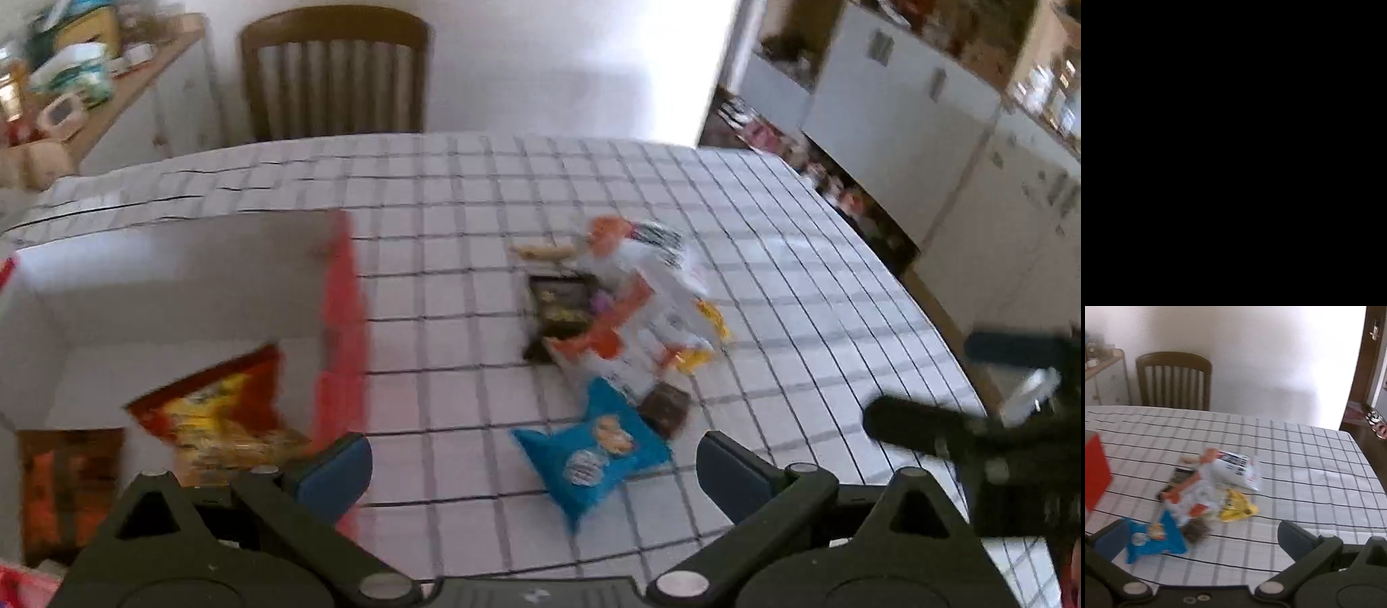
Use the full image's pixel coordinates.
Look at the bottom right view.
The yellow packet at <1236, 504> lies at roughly 34.0 cm from the camera.
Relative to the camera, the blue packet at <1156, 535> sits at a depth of 26.9 cm.
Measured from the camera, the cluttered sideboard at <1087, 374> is 80.8 cm away.
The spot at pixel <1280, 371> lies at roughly 111.5 cm from the camera.
